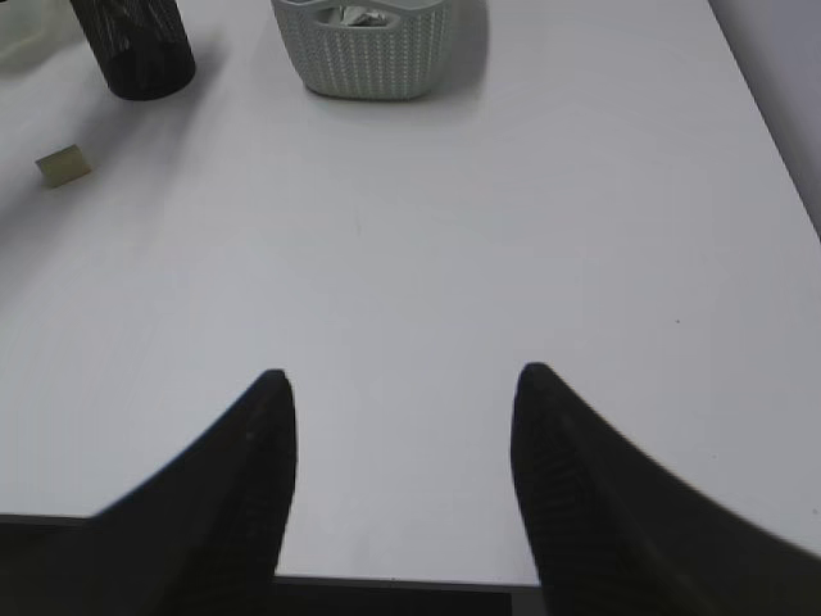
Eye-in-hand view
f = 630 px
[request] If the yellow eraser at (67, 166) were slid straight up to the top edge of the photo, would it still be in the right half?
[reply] No.
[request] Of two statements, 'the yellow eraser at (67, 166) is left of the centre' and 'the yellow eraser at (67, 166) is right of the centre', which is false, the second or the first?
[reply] The second.
